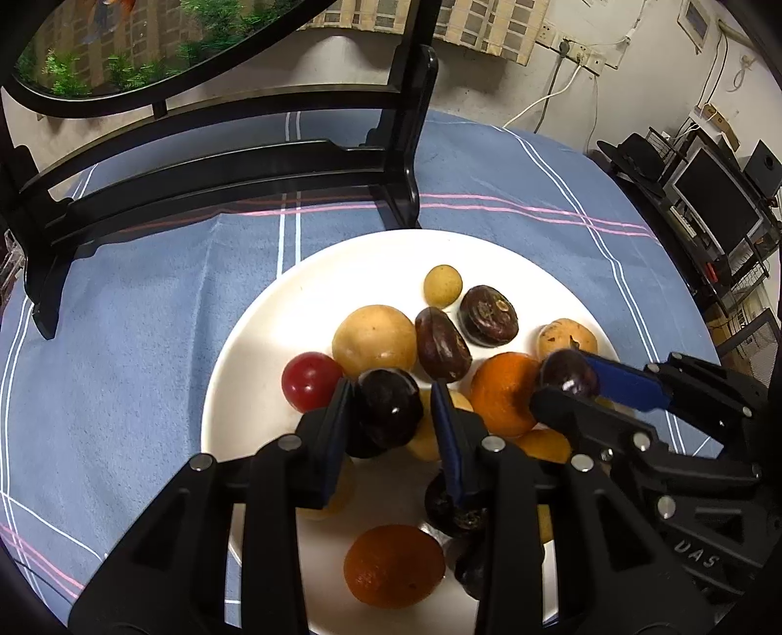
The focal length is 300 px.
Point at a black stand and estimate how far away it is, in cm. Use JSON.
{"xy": [297, 173], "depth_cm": 20.2}
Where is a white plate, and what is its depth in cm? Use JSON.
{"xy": [297, 316], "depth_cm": 16.0}
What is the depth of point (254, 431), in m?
0.13
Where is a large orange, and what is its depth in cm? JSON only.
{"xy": [503, 382], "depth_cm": 13.5}
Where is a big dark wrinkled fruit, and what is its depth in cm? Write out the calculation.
Position in the image: (389, 411)
Edge pixels: (356, 415), (420, 400)
Size in pixels = √((420 − 356)² + (415 − 400)²) = 66 px
Real size ≈ 2.6 cm
Depth = focal length × real size ÷ size in pixels = 300 × 2.6 ÷ 66 = 11.8 cm
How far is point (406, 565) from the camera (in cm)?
8.6
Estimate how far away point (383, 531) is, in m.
0.10
